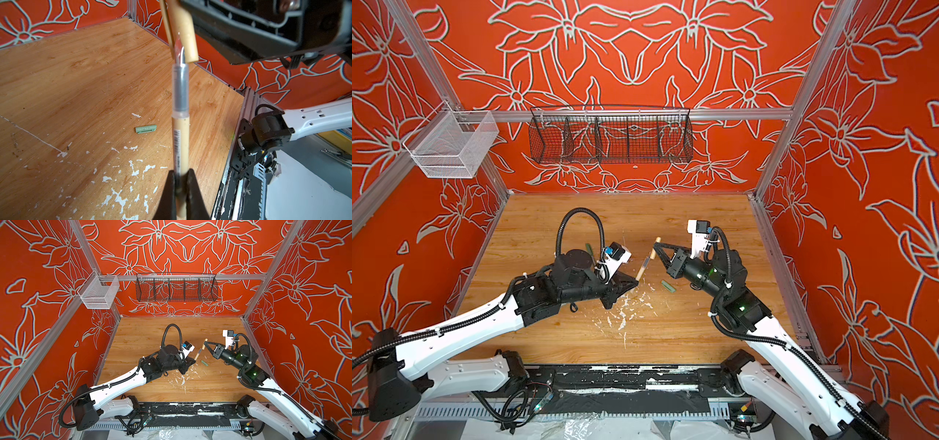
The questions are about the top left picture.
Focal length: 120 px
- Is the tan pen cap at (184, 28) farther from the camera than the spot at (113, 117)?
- no
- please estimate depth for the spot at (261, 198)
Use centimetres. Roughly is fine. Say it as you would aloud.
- thirty-four centimetres
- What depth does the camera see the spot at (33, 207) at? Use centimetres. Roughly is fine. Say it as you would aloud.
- twenty-two centimetres
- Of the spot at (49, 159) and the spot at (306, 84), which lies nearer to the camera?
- the spot at (49, 159)
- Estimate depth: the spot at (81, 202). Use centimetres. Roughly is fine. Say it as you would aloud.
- twenty-four centimetres
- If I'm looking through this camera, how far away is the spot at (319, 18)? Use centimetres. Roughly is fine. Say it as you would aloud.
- seven centimetres
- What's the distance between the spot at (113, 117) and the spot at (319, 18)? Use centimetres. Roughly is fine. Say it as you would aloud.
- thirty-nine centimetres
